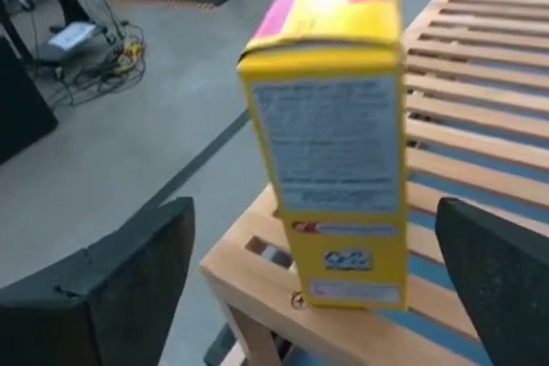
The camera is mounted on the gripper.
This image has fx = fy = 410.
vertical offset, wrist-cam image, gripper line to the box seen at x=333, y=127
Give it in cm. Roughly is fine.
Up 2cm.

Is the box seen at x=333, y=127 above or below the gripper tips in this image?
Above.

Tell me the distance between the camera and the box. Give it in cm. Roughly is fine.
~11cm.

